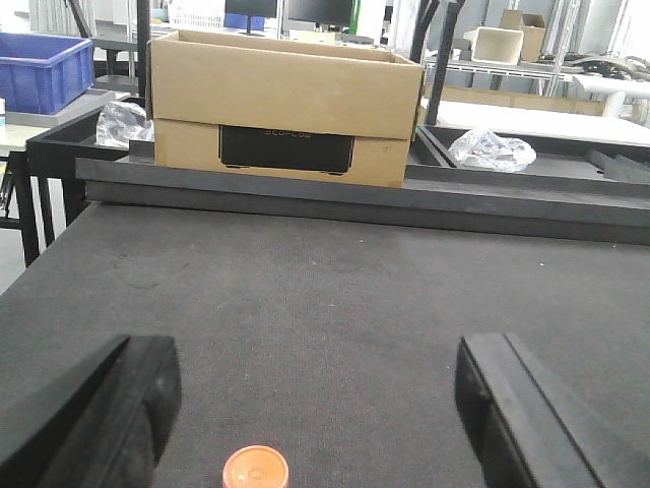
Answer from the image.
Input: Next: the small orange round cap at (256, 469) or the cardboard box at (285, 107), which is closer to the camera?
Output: small orange round cap
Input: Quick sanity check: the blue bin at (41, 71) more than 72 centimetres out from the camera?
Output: Yes
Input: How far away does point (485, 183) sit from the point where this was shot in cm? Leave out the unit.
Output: 121.4
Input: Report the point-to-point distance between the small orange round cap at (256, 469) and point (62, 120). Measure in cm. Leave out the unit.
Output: 135.8
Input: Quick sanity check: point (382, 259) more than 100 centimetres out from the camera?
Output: No
